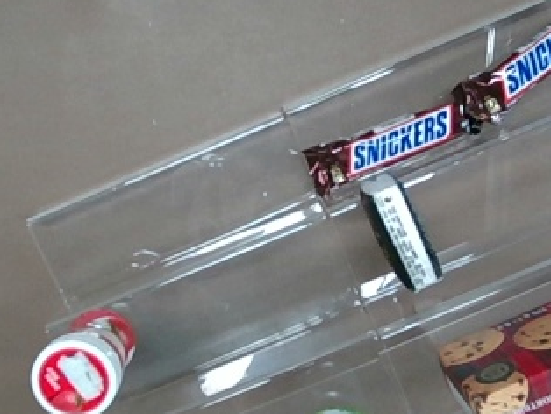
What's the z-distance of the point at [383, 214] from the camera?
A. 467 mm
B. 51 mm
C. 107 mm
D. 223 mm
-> A.
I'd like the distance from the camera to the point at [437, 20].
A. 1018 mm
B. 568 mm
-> B.
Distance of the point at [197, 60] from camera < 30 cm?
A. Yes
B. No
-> B.
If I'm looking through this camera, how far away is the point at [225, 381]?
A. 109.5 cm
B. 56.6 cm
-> B.
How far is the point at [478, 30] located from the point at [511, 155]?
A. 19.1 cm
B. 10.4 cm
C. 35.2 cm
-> B.
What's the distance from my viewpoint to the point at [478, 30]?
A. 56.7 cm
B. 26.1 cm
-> A.
